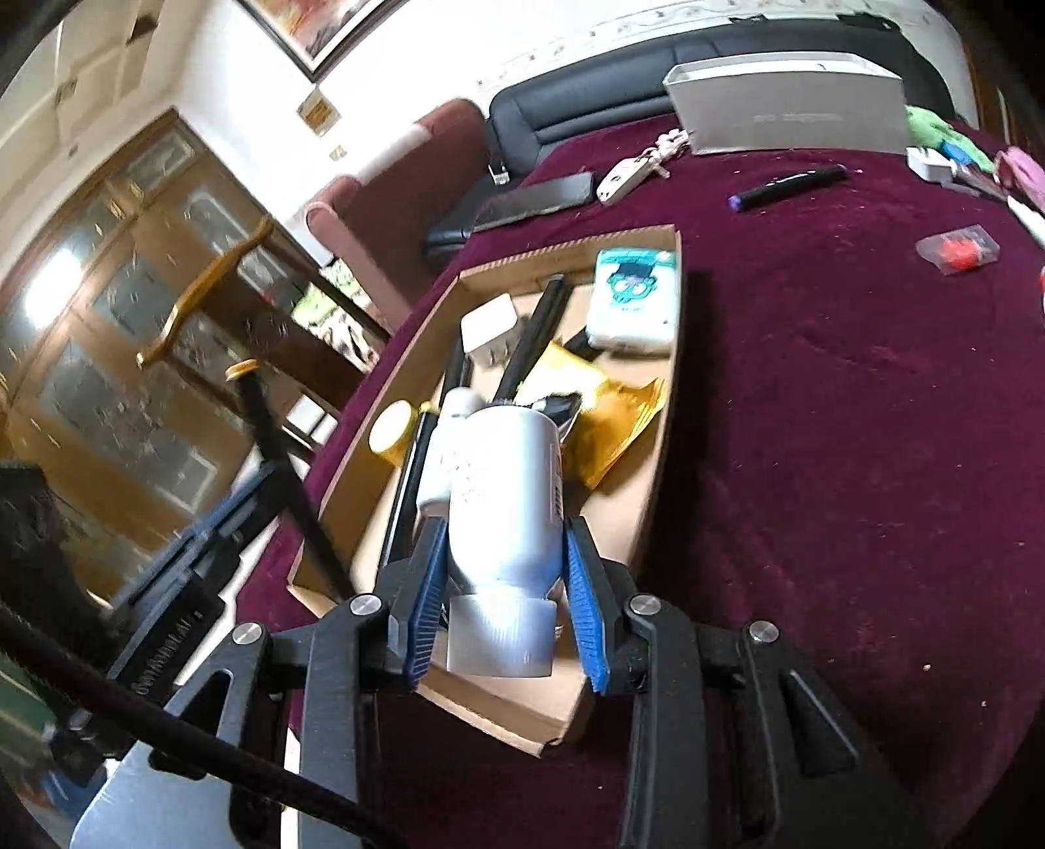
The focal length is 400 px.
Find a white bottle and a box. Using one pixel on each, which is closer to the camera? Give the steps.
White bottle: pixel (506, 488), depth ~ 10.6 cm
Box: pixel (531, 714), depth ~ 13.4 cm
Depths: 10.6 < 13.4
Closer to the camera: white bottle
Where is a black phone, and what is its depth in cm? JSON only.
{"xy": [575, 190], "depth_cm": 39.6}
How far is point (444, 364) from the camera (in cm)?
32.4
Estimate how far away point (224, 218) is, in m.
2.14
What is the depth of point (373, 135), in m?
1.68
